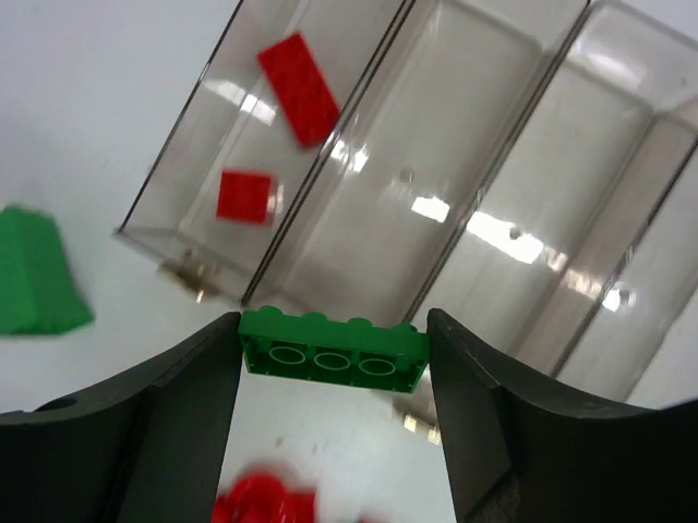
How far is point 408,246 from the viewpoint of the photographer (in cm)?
28.1

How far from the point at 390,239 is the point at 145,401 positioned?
21.8 cm

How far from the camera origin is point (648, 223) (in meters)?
0.270

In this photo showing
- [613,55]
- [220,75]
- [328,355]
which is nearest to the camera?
[328,355]

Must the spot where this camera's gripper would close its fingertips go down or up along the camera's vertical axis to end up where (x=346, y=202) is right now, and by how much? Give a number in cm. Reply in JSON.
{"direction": "up", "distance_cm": 6.0}

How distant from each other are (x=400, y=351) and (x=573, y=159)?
0.208 metres

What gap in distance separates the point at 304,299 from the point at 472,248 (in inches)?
4.51

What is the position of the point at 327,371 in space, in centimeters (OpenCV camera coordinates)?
(-0.8, 3.6, 14.8)

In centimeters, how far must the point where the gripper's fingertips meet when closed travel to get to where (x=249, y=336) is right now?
3.0

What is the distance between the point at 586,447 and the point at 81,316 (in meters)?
0.318

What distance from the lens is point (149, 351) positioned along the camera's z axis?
29.7cm

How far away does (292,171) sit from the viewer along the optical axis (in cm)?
28.5

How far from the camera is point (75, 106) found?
0.966 feet

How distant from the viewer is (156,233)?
0.945ft

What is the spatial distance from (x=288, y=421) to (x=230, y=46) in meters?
0.255

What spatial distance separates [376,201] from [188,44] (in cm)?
16.5

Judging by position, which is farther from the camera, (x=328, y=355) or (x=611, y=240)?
(x=611, y=240)

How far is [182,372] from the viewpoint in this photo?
9.2cm

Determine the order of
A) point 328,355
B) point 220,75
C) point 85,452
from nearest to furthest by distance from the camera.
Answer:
1. point 85,452
2. point 328,355
3. point 220,75

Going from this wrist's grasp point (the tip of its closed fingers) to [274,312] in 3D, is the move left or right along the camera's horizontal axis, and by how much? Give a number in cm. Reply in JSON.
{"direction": "left", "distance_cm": 1.9}

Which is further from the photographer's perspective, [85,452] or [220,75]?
[220,75]

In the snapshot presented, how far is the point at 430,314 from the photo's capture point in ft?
0.456

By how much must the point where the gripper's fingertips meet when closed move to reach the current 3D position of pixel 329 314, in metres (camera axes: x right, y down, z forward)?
(-0.009, 0.014, 0.138)

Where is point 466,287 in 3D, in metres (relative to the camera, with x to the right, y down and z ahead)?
(0.074, 0.015, 0.279)

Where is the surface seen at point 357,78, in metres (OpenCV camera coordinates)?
(0.004, -0.121, 0.280)

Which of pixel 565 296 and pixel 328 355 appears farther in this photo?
pixel 565 296

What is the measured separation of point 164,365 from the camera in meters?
0.095
